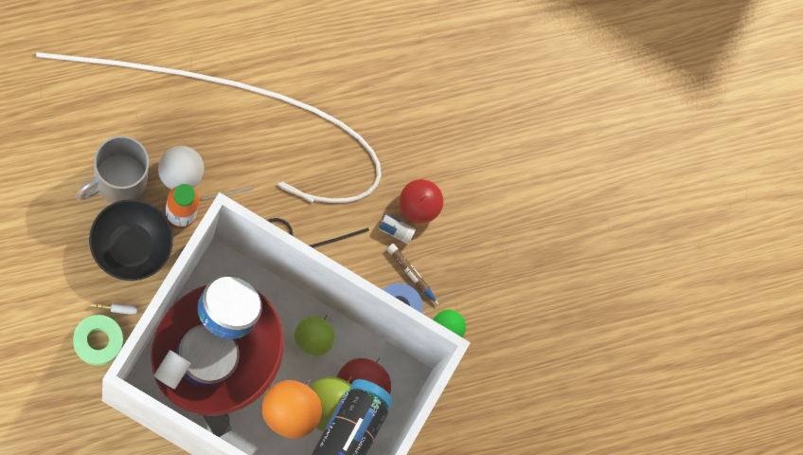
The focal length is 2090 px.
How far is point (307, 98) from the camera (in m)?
3.124
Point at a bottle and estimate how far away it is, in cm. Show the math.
Pixel: (182, 206)
Edge pixels: (167, 204), (197, 208)
Size in the image = √((197 − 167)² + (208 − 204)²) = 30 px
Actual size ≈ 4.3 cm
Depth = focal length × actual size ÷ size in the image = 2090 × 4.3 ÷ 30 = 299.6 cm
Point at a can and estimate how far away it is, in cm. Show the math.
Pixel: (207, 356)
Edge pixels: (178, 345), (233, 370)
Size in the image = √((233 − 178)² + (370 − 345)²) = 60 px
Actual size ≈ 8.4 cm
Depth = focal length × actual size ÷ size in the image = 2090 × 8.4 ÷ 60 = 292.6 cm
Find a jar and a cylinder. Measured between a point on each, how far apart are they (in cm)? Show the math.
Jar: pixel (355, 421), depth ≈ 283.1 cm
Cylinder: pixel (171, 370), depth ≈ 285.6 cm
Difference in the image plane ≈ 26.1 cm
Depth difference = 285.6 − 283.1 = 2.5 cm
Total distance = √(difference in the image plane² + depth difference²) = √(26.1² + 2.5²) = 26.2 cm
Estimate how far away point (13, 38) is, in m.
3.079
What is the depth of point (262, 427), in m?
3.008
